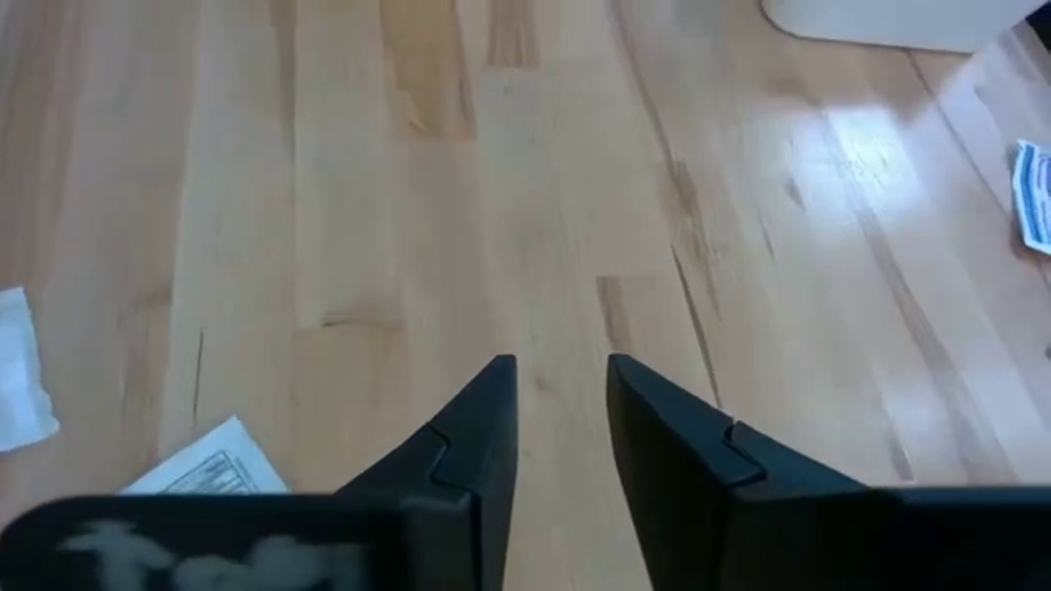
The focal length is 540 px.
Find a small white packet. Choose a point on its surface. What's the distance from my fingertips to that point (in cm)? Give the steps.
Where the fingertips would meet: pixel (575, 385), depth ≈ 10.9 cm
Small white packet: pixel (27, 419), depth ≈ 18.3 cm
Forward = object depth - fingertip depth = 18.3 - 10.9 = 7.4 cm
Right of the fingertips ≈ -18.1 cm
Down from the fingertips ≈ 2.5 cm
Total distance = √(forward² + right² + down²) = √(7.4² + (-18.1)² + 2.5²) = 19.7 cm
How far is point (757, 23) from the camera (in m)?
0.350
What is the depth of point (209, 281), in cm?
21.5
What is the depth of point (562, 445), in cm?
21.6
